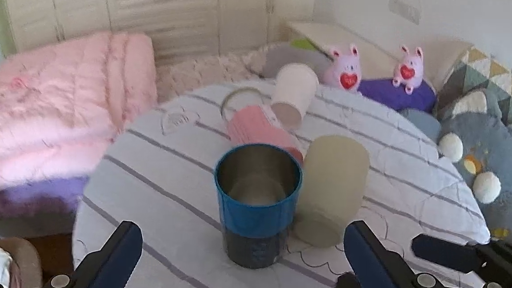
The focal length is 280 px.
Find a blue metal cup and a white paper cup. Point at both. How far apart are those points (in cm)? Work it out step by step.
Blue metal cup: pixel (258, 179), depth: about 22.6 cm
White paper cup: pixel (297, 83), depth: about 39.8 cm
Gap across the image: about 14.1 cm
Depth gap = 39.8 - 22.6 = 17.2 cm
Straight-line distance = sqrt(gap across the image^2 + depth gap^2) = sqrt(14.1^2 + 17.2^2) = 22.2 cm
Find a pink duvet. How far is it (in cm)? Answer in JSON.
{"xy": [48, 113], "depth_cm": 68.1}
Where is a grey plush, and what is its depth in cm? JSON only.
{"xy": [475, 131], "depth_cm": 59.5}
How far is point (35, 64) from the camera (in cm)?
97.3
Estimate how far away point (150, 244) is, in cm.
25.3
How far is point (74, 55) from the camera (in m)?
1.016
